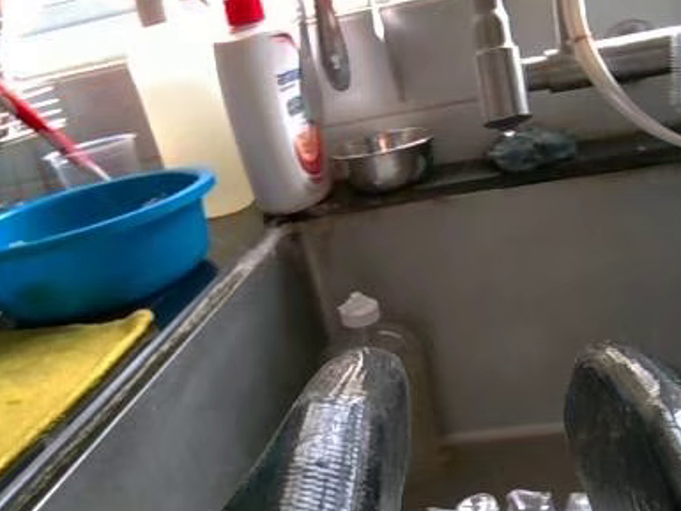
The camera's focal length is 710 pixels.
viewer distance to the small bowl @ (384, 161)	53.7 cm.
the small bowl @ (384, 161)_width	6.7 cm.
